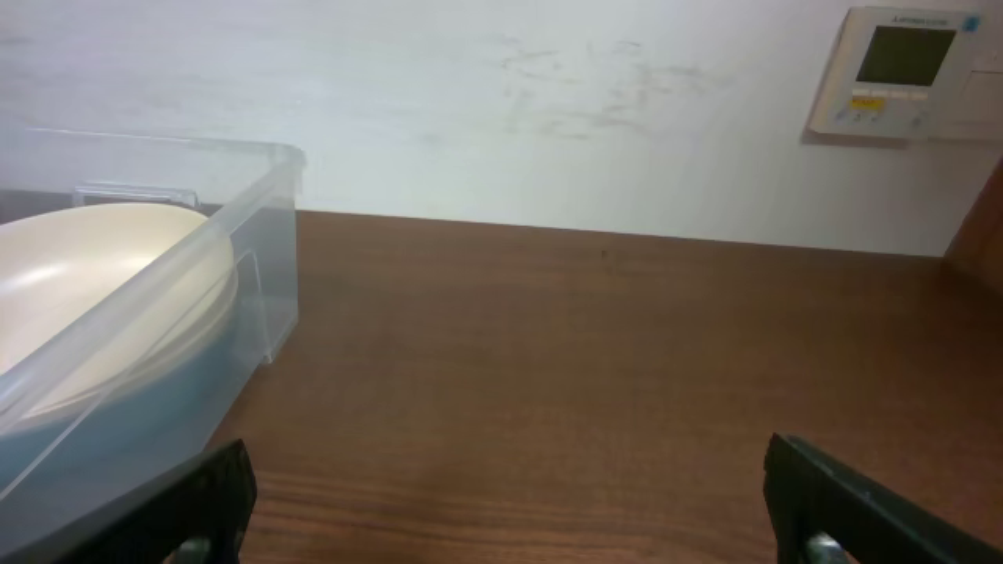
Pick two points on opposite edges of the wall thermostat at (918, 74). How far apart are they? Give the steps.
Physical span ~ 13.7 cm
Endpoints: (830, 69), (966, 77)
Span in the image = sqrt((966 - 830)**2 + (77 - 69)**2) = 136 px
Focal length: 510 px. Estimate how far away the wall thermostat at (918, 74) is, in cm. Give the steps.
Distance from the camera = focal length * physical span / span in the image = 510 * 13.7 / 136 = 51.4 cm
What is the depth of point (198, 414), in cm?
29.5
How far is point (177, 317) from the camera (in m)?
0.249
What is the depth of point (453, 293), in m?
0.477
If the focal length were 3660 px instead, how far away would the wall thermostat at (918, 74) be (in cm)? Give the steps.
Distance from the camera = focal length * physical span / span in the image = 3660 * 13.7 / 136 = 368.7 cm
